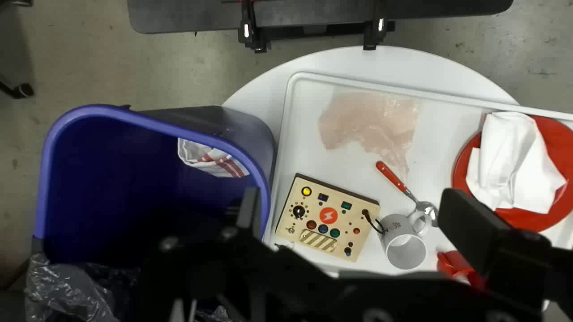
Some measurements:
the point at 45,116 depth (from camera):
161.9 cm
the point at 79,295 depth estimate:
40.3 cm
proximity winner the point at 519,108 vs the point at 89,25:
the point at 519,108
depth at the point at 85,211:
47.9 cm
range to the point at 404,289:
9.3 cm
